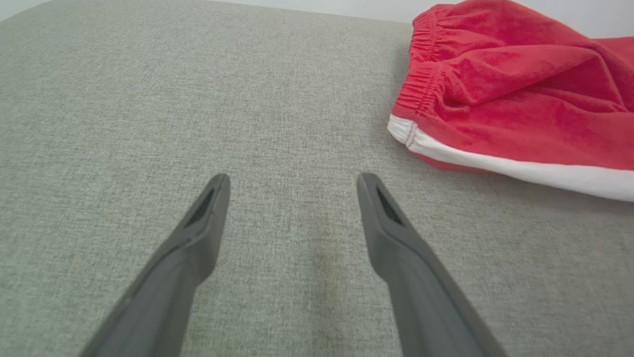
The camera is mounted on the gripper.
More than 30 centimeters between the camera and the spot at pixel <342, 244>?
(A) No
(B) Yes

(A)

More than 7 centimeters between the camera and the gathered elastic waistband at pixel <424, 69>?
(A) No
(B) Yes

(B)

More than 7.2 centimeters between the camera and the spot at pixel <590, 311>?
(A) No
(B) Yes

(B)

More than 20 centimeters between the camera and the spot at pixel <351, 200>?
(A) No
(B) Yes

(A)

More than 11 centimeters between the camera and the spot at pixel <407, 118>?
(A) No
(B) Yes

(B)

